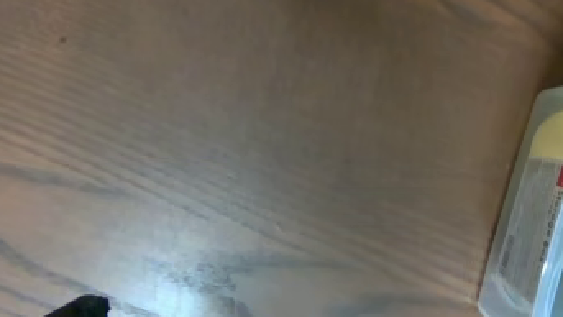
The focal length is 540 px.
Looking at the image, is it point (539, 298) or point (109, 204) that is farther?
point (109, 204)

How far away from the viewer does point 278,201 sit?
1.160ft

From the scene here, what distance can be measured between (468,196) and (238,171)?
0.157 meters

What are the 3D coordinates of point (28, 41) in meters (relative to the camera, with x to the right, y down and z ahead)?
(-0.153, -0.072, 0.339)

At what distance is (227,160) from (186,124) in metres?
0.035

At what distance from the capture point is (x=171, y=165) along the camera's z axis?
349 millimetres

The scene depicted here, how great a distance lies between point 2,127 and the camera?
1.128ft

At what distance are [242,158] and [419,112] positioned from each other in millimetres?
121

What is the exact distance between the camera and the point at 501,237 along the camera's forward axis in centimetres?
35.6

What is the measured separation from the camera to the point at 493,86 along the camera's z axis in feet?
1.149

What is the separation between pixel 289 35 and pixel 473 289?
0.215 m

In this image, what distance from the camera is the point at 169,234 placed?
354 mm

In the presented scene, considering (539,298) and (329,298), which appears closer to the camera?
(539,298)

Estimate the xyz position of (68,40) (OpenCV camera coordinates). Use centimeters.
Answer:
(-13.0, -7.3, 34.0)

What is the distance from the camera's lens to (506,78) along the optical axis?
1.148 feet

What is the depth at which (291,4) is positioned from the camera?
34.1cm

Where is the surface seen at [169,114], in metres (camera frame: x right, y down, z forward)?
(-0.070, -0.028, 0.346)

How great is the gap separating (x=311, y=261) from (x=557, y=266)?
0.155 meters

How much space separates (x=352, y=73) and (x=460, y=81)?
7.5 cm

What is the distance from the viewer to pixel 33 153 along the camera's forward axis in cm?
34.6
